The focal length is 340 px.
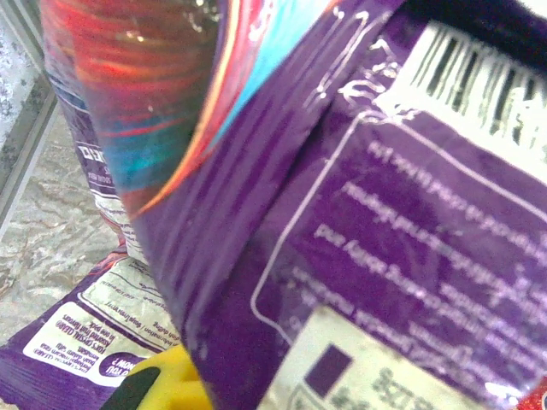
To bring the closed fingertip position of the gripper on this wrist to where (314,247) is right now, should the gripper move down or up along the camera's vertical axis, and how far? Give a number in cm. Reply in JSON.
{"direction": "up", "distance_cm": 2.9}

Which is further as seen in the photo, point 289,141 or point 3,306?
point 3,306

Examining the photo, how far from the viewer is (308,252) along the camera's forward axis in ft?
0.171

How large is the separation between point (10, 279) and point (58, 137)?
220 millimetres

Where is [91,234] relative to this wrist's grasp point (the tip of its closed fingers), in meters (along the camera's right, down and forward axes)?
(-0.257, 0.005, 0.366)

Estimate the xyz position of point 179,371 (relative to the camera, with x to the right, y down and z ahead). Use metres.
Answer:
(-0.018, 0.031, 0.062)

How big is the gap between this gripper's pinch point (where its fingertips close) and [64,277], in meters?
0.441

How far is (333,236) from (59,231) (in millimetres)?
508

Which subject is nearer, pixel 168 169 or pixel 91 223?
pixel 168 169

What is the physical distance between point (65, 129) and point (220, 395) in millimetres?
589

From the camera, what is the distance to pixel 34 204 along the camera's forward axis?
1.526 ft

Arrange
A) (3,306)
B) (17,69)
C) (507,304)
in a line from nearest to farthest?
(507,304) < (3,306) < (17,69)

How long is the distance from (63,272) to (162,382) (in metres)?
0.459

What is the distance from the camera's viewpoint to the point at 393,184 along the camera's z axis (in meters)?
0.050

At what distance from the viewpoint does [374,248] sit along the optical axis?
2.00 inches

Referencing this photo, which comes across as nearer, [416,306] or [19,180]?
[416,306]

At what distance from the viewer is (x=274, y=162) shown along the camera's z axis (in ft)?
0.183

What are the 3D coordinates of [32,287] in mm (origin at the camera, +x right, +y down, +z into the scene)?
(-311, 104, 420)

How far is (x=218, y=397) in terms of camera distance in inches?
2.20

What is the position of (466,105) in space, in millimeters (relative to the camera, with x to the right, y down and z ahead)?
(29, -16, 52)

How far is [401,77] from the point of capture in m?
0.053

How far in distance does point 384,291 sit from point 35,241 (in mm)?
522

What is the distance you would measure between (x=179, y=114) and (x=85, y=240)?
467 millimetres

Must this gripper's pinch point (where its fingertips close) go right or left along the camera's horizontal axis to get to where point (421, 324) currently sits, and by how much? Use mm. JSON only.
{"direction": "right", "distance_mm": 20}

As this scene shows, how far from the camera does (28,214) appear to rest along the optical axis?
0.458 metres

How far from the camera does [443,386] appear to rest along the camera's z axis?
0.157ft

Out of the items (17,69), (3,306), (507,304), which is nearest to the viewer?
(507,304)
